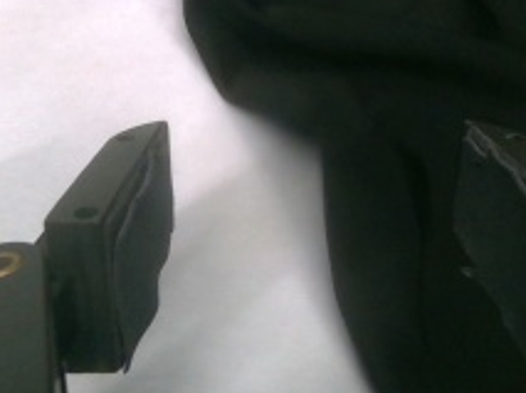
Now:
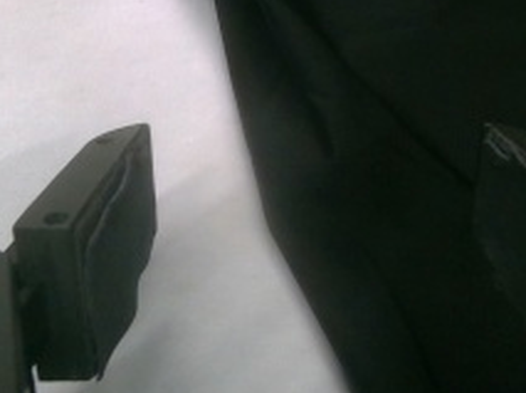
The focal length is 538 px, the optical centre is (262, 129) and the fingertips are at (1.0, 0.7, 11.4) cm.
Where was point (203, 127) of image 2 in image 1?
[182, 135]
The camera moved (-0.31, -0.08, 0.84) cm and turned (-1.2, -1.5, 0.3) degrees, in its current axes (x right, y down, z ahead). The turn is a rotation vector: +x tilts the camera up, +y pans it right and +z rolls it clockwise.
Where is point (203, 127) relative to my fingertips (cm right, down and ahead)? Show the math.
Match in image 1: (182, 135)
Lens distortion: small
Corrected for the turn = (182, 135) rotated by (1.2, 1.5, -0.3) degrees = (196, 124)
Parallax in x = 196 - 203 = -7 px, too small to triangulate
Estimated depth ≈ 13.2 cm
Right of the camera = (x - centre x) × depth / focal length = (203 - 262) × 13.2 / 538 = -1.4 cm
Down from the camera = (y - centre y) × depth / focal length = (127 - 129) × 13.2 / 538 = 0.0 cm
Offset = (right, down, depth) - fingertips = (-1.4, 0.0, 13.2) - (1.0, 0.7, 11.4) = (-2.4, -0.7, 1.8) cm
Between the fingers? no
